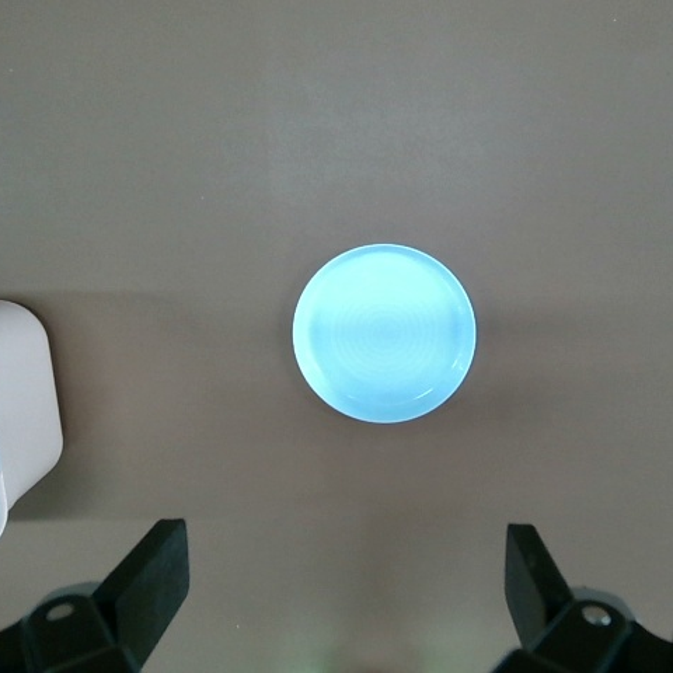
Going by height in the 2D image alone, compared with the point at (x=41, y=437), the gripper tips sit lower.
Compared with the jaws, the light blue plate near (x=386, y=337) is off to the right.
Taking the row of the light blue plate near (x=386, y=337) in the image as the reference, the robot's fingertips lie below it.
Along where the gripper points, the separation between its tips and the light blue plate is 40.3 cm.
